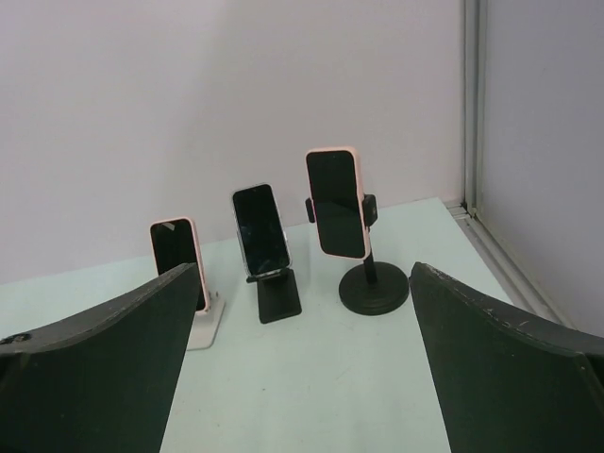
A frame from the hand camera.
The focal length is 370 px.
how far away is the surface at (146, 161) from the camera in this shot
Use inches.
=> 28.8 in
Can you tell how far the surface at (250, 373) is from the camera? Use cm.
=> 51.5 cm
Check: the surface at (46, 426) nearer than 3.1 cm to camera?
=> nope
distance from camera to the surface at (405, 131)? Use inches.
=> 28.1 in
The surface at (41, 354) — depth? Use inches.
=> 2.5 in
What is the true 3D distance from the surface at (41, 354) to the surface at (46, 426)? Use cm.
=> 1.5 cm
